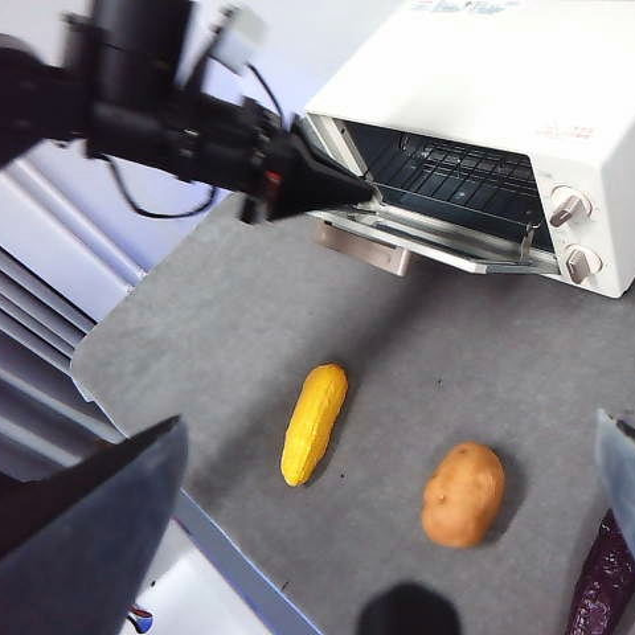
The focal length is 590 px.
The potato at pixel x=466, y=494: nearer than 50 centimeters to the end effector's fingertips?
Yes.
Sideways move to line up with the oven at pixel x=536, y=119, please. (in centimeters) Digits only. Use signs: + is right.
+11.3
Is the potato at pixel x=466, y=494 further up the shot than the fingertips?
No.
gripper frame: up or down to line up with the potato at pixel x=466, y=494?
down
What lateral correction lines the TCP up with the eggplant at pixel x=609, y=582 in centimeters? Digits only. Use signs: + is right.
+15.3
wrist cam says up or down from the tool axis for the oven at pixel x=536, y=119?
up
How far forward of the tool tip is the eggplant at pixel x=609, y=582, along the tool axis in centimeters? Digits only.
22.3
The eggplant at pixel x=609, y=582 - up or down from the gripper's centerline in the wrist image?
down
